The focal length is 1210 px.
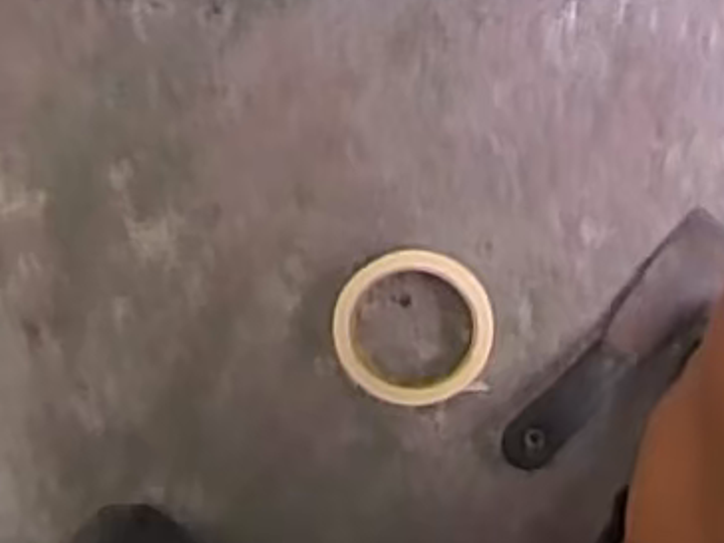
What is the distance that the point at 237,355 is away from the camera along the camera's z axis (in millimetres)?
812

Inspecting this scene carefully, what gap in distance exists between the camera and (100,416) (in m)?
0.835

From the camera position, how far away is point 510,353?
0.789m

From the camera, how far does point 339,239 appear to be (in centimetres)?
79.1

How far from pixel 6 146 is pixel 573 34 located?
380mm

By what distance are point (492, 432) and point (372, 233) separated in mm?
152

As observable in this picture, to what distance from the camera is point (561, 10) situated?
757 millimetres

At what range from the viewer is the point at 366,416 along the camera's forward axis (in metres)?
0.801

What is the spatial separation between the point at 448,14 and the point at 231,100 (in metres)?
0.151

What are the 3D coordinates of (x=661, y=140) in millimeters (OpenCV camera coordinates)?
(190, -83, 759)

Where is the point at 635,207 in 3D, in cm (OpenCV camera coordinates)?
(17.5, -4.1, 76.7)

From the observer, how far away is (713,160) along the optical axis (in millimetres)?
754

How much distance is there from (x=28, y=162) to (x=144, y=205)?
84 millimetres

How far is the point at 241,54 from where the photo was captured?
2.569 ft

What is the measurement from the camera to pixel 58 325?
83.0 cm

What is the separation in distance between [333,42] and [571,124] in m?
0.161

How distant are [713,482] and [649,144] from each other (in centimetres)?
38.8

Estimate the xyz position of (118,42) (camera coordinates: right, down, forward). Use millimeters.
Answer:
(-159, -150, 796)
